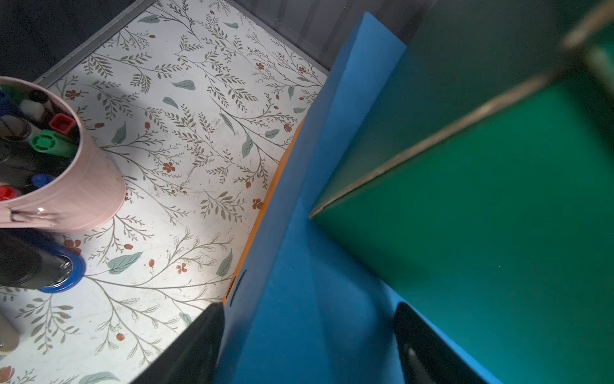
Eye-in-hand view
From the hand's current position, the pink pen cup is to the left.
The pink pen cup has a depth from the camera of 7 inches.
